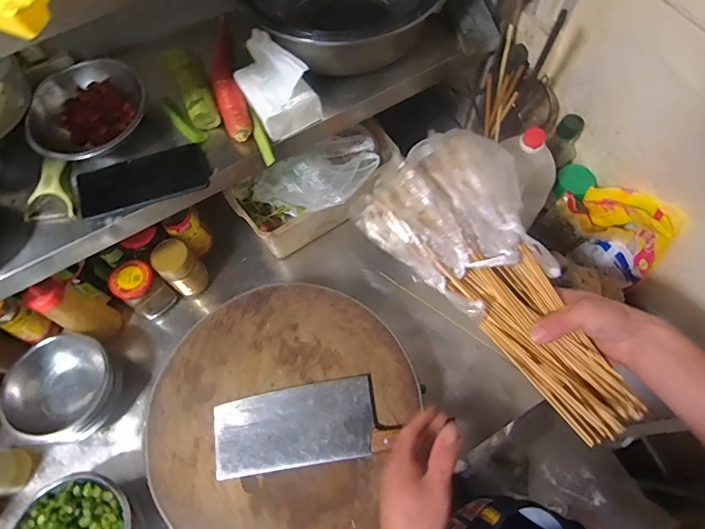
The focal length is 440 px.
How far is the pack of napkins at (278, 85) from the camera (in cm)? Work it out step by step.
Endpoints: (252, 29), (307, 127)
Physical span ≈ 15.3 cm
Span in the image = √((307 - 252)² + (127 - 29)²) = 112 px
Depth = focal length · physical span / span in the image = 440 · 15.3 / 112 = 60.1 cm
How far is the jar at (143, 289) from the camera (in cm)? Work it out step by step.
Endpoints: (117, 266), (163, 313)
Physical span ≈ 11.9 cm
Span in the image = √((163 - 117)² + (313 - 266)²) = 66 px
Depth = focal length · physical span / span in the image = 440 · 11.9 / 66 = 79.3 cm
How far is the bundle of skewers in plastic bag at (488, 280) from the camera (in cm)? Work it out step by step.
Endpoints: (389, 165), (646, 408)
Physical span ≈ 39.7 cm
Span in the image = √((646 - 389)² + (408 - 165)²) = 354 px
Depth = focal length · physical span / span in the image = 440 · 39.7 / 354 = 49.3 cm
